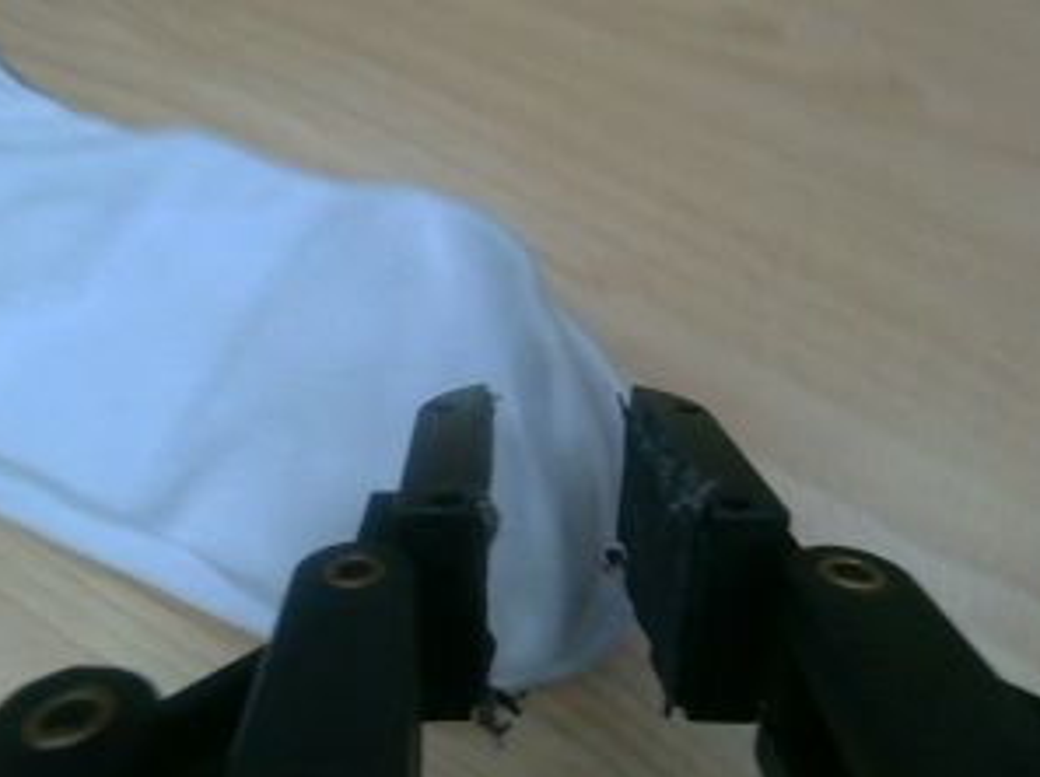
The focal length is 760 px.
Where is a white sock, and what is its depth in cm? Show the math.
Location: (113, 327)
Opposite edges: (89, 555), (246, 154)
Size in pixels = √((246 − 89)² + (555 − 154)²) = 431 px
Actual size ≈ 9.6 cm
Depth = focal length × actual size / size in pixels = 760 × 9.6 / 431 = 16.9 cm
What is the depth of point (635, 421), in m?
0.101
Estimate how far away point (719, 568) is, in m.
0.075
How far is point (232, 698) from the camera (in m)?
0.066
